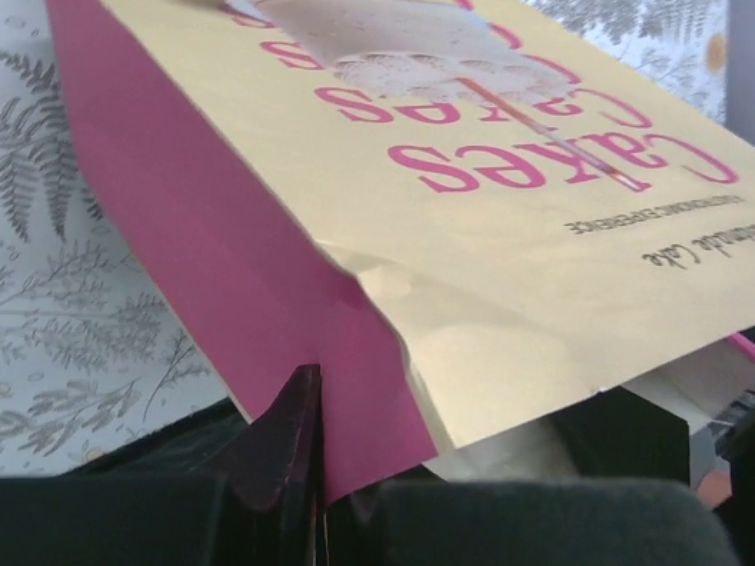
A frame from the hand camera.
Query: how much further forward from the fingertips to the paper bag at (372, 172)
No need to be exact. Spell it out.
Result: Twenty-seven millimetres.
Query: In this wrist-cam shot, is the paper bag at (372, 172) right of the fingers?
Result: Yes.
